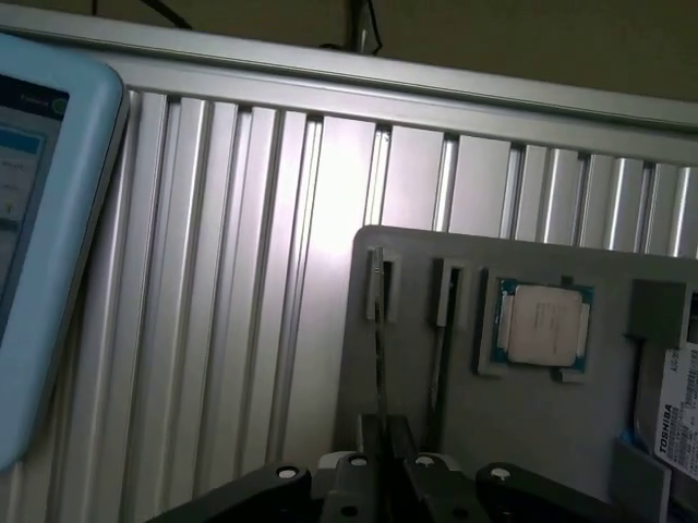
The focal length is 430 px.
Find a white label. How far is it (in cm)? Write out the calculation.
Position in the image: (678, 420)
Endpoints: (674, 350), (674, 466)
Apparent size = 466 - 350 = 116 px
Real size ≈ 5.7 cm
Depth = focal length * real size / apparent size = 430 * 5.7 / 116 = 21.1 cm
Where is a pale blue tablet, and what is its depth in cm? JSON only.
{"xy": [38, 219], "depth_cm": 20.6}
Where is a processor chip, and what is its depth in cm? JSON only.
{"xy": [542, 326], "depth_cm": 23.1}
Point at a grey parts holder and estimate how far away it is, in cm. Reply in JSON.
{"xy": [544, 437], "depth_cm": 24.6}
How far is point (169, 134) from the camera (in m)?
0.242
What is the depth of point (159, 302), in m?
0.241
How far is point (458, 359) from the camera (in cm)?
24.3
